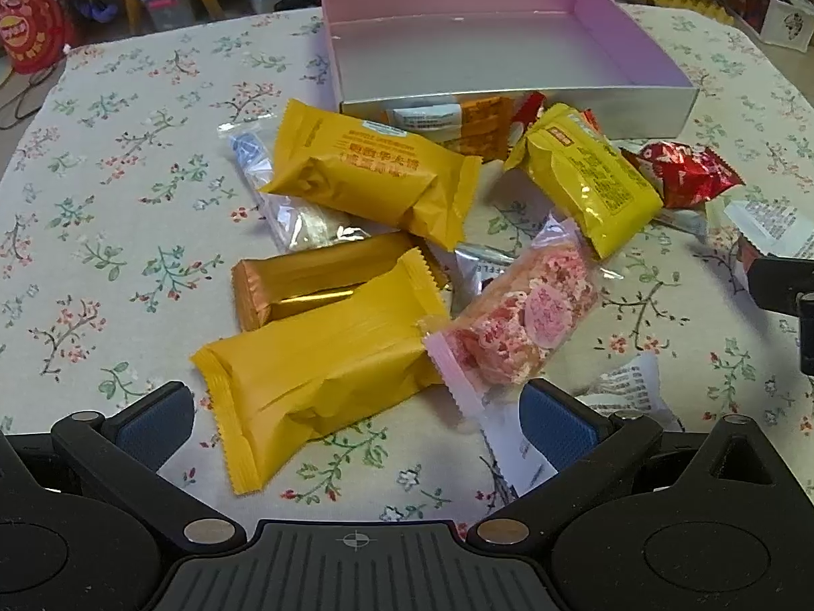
Width across the yellow snack packet near 365,169, please.
a) 0.048 m
b) 0.024 m
c) 0.196 m
d) 0.097 m
a)
What's the distance from my viewpoint to the pink box near 429,35?
a) 0.390 m
b) 0.838 m
c) 1.228 m
d) 0.572 m
a)
Sanity check: how long is the yellow snack packet near 365,169 really?
a) 0.338 m
b) 0.110 m
c) 0.160 m
d) 0.233 m
b)
How far is the pink box near 429,35 from the yellow snack packet near 365,169?
a) 0.117 m
b) 0.218 m
b)
What's the distance to the yellow snack packet near 365,169 from the camera position?
a) 0.062 m
b) 0.239 m
c) 0.121 m
b)
